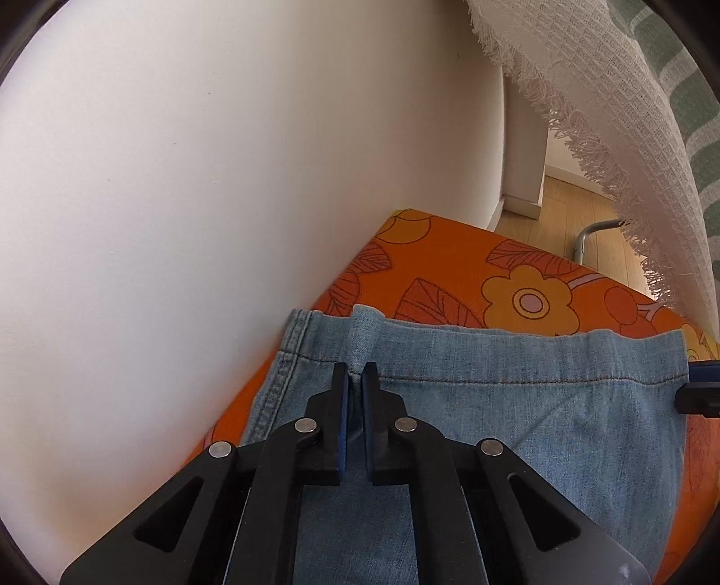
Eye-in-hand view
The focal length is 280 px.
<question>Say which is more distant from the camera: the spot at 310,127 or the spot at 498,200. Reply in plain English.</question>
<answer>When the spot at 310,127 and the spot at 498,200 are compared by camera distance, the farther is the spot at 498,200.</answer>
<question>The spot at 119,252 is how far from the camera? Roughly is fine. Reply in plain English.</question>
<answer>The spot at 119,252 sits 0.07 metres from the camera.</answer>
<question>Now determine: the spot at 397,298 or the spot at 208,316, which is farther from the camera? Reply in plain English.</question>
<answer>Seen from the camera, of the spot at 397,298 and the spot at 208,316 the further one is the spot at 397,298.</answer>
<question>Between the spot at 594,309 and the spot at 283,68, which is further from where the shot was taken? Reply in plain English.</question>
<answer>Of the spot at 283,68 and the spot at 594,309, the more remote from the camera is the spot at 594,309.</answer>
<question>I'm wondering how far the spot at 208,316 is from the spot at 119,252. Roughly is fine. Reply in plain English.</question>
<answer>Measured in 3D, the distance from the spot at 119,252 to the spot at 208,316 is 0.05 metres.</answer>
